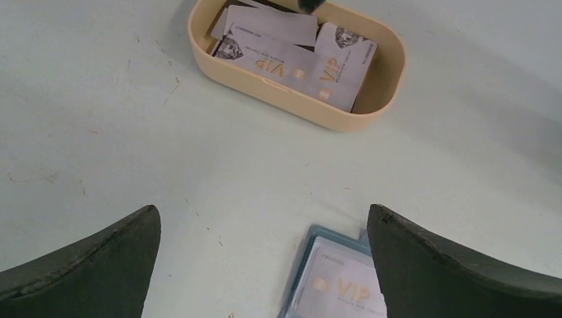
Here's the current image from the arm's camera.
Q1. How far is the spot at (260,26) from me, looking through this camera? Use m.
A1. 0.333

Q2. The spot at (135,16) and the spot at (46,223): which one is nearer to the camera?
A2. spot at (46,223)

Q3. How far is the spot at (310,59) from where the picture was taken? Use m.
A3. 0.327

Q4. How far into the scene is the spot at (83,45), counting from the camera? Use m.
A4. 0.331

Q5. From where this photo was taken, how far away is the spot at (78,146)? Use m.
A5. 0.300

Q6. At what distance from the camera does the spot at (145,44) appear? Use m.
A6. 0.339

